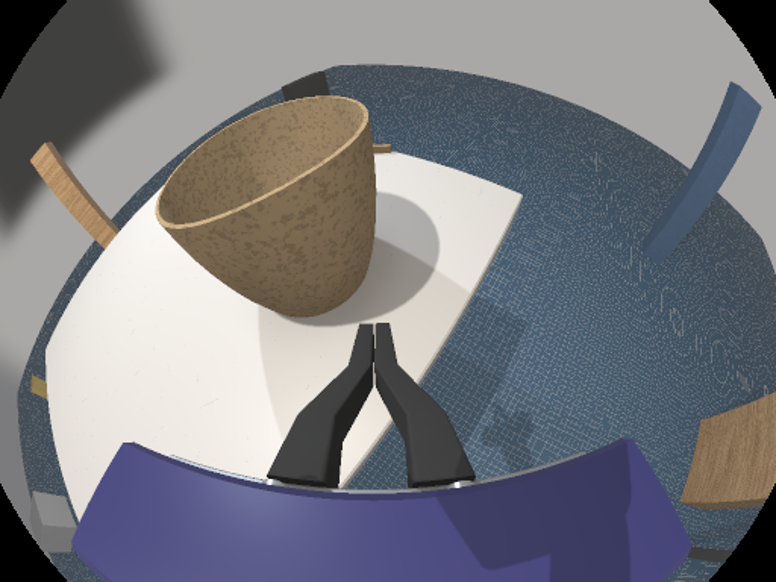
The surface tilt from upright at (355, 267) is 12 deg.
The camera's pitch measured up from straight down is 32 deg.
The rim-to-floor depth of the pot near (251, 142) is 14.2 cm.
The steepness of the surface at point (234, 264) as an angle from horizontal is 87 deg.
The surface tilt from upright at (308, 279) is 8 deg.
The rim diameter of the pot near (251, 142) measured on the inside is 15.9 cm.
